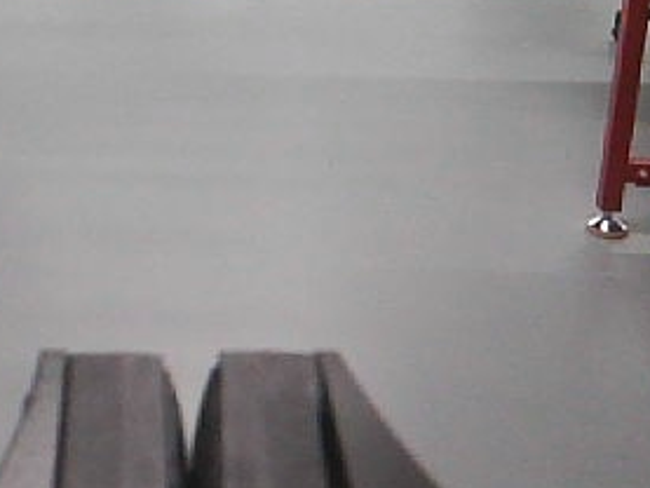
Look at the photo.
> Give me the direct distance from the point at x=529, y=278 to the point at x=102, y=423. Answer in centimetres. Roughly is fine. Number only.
210
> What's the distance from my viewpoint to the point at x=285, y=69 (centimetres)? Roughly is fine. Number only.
316
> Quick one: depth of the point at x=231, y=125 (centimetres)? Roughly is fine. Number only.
276
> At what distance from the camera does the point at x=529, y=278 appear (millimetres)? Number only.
2165
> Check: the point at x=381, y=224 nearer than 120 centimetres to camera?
Nope
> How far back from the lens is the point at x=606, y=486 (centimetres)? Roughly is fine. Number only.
166
